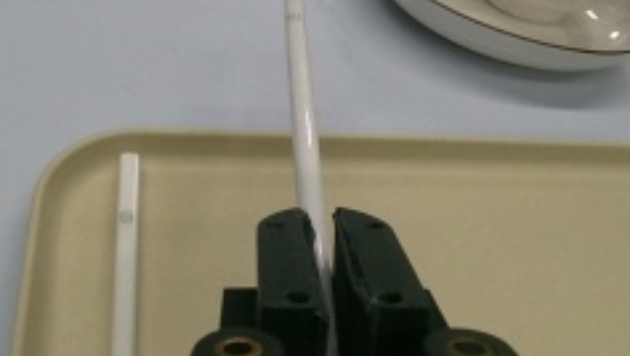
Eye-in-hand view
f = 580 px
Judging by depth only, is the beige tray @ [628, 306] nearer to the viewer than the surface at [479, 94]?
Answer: yep
